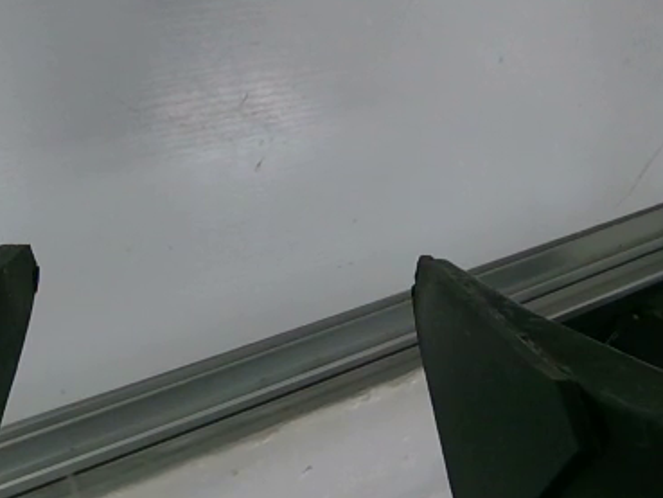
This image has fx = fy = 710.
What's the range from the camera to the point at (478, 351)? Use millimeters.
113 millimeters.
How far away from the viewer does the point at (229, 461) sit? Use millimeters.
425 millimeters.
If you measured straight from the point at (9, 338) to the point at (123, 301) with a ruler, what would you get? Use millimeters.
207 millimeters.
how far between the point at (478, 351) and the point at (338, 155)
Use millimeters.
255 millimeters.
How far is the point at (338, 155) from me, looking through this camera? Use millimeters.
359 millimeters.
